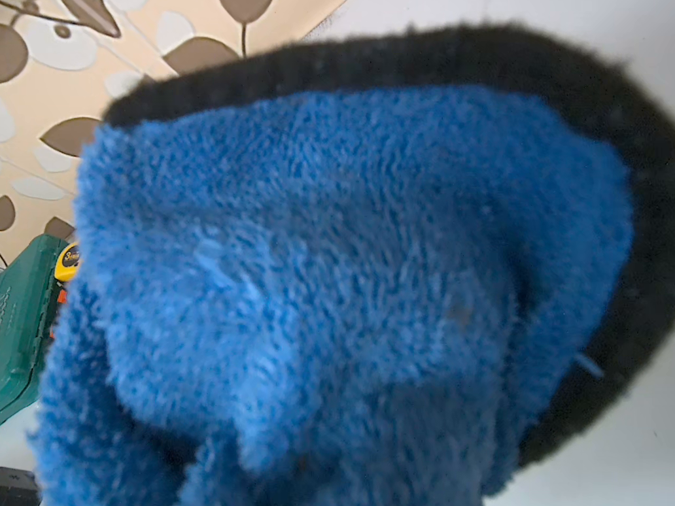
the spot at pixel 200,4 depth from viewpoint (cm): 50
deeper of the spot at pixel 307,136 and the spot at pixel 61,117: spot at pixel 61,117
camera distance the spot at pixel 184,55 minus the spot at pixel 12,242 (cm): -21
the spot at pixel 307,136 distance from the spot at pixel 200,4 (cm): 53
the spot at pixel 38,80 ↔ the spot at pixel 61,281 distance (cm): 26
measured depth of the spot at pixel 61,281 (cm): 60
